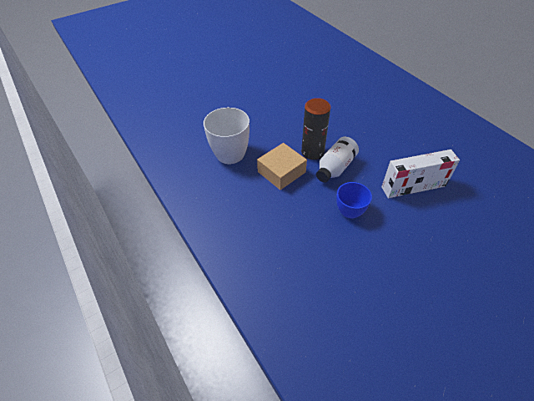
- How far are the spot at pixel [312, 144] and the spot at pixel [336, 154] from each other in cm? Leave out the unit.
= 6
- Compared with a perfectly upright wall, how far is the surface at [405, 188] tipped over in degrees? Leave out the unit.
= 0
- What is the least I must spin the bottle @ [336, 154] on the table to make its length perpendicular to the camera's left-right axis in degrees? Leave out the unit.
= 37
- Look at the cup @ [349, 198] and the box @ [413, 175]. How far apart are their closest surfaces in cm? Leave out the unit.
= 5
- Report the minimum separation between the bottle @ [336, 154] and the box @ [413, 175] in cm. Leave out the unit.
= 8
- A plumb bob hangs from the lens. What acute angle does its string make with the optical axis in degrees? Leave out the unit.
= 39
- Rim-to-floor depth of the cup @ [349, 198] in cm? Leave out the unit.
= 4
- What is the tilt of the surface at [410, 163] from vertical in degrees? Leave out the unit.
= 90
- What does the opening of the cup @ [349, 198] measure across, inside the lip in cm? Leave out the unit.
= 6
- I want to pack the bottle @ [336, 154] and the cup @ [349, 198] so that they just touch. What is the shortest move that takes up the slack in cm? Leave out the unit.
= 4
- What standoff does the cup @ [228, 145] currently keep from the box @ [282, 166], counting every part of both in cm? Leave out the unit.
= 4
